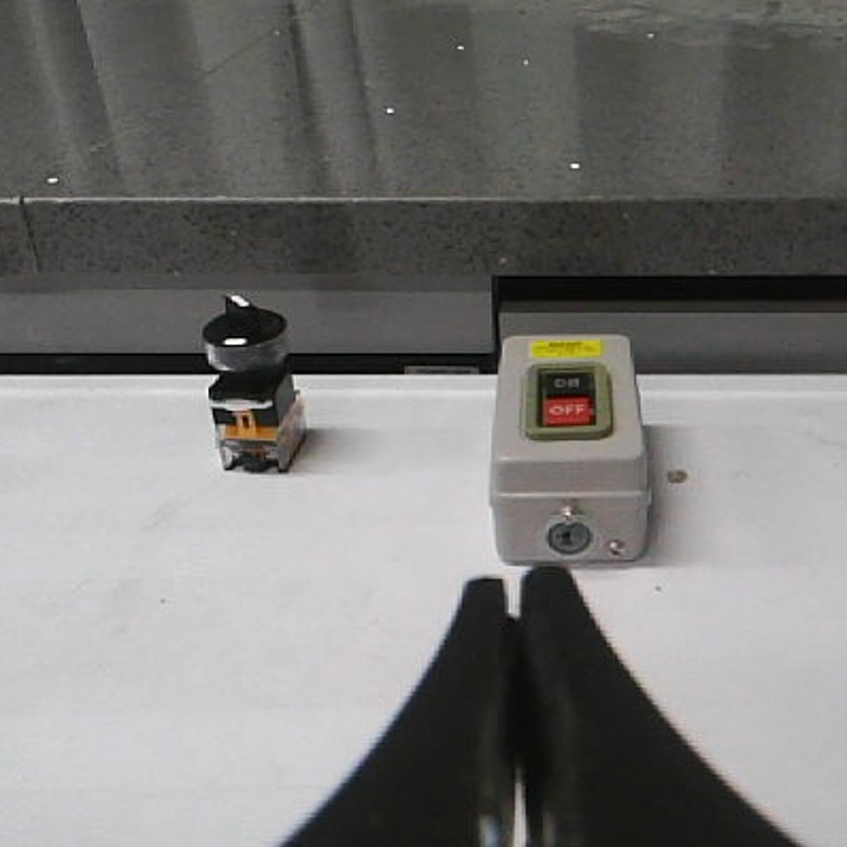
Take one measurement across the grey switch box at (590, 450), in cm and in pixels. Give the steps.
Actual span ≈ 5.6 cm
Endpoints: (492, 450), (645, 450)
Apparent span = 645 - 492 = 153 px
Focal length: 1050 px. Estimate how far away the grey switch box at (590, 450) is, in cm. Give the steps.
Depth = focal length * actual span / apparent span = 1050 * 5.6 / 153 = 38.4 cm
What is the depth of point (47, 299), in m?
0.53
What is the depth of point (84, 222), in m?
0.50
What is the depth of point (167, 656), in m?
0.36
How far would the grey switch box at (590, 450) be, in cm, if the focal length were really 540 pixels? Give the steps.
Depth = focal length * actual span / apparent span = 540 * 5.6 / 153 = 19.8 cm
